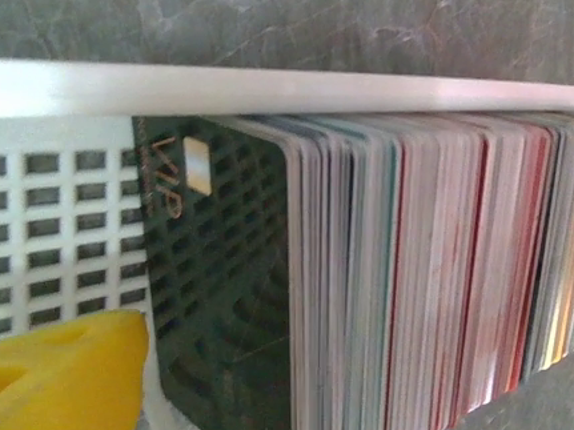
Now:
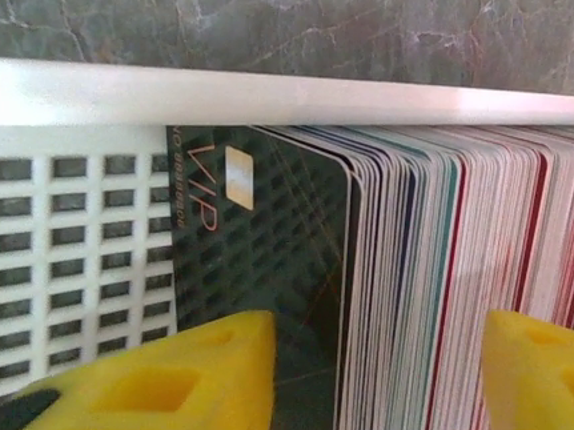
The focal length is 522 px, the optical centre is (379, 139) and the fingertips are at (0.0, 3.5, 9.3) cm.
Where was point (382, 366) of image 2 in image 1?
[336, 334]
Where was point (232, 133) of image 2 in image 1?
[198, 128]
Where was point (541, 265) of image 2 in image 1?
[492, 241]
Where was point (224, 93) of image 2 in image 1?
[175, 86]
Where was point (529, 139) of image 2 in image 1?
[474, 122]
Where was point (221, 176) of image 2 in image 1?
[182, 165]
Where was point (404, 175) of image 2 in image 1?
[344, 156]
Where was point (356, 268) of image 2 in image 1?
[303, 245]
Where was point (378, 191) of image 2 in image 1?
[320, 171]
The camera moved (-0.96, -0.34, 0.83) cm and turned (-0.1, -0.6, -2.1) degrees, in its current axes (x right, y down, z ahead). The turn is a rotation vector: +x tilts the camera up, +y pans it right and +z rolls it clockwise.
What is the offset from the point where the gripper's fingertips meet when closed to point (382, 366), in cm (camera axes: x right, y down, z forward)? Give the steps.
In image 1: (336, 334)
Lens distortion: small
With the camera's turn undone = (336, 334) rotated by (0.1, 0.6, 2.1) degrees = (334, 331)
Shift in x = 334 - 382 = -48 px
Pixels from centre = 334 - 379 = -45 px
Depth = (focal length * move right - pixels from centre * move ahead) / shift = (522 * (-0.96) - (-45) * 0.83) / (-48) = (-501.12 - (-37.35)) / (-48) = -463.77 / (-48) = 9.7 cm
Right of the camera = (x - centre x) * depth / focal length = (382 - 379) * 9.7 / 522 = 0.1 cm
Down from the camera = (y - centre y) * depth / focal length = (366 - 139) * 9.7 / 522 = 4.2 cm
From the fingertips = (right, down, depth) - fingertips = (0.1, 4.2, 9.7) - (0.0, 3.5, 9.3) = (0.1, 0.7, 0.4) cm
Between the fingers? yes
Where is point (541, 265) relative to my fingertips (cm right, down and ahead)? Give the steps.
In image 1: (492, 241)
Lens distortion: small
With the camera's turn undone = (492, 241) rotated by (0.1, 0.6, 2.1) degrees = (494, 244)
Shift in x = 494 - 541 = -47 px
Pixels from centre = 494 - 379 = 115 px
Depth = (focal length * move right - pixels from centre * move ahead) / shift = (522 * (-0.96) - 115 * 0.83) / (-47) = (-501.12 - 95.45) / (-47) = -596.57 / (-47) = 12.7 cm
Right of the camera = (x - centre x) * depth / focal length = (541 - 379) * 12.7 / 522 = 3.9 cm
Down from the camera = (y - centre y) * depth / focal length = (265 - 139) * 12.7 / 522 = 3.1 cm
From the fingertips = (right, down, depth) - fingertips = (3.9, 3.1, 12.7) - (0.0, 3.5, 9.3) = (3.9, -0.4, 3.4) cm
Between the fingers? no
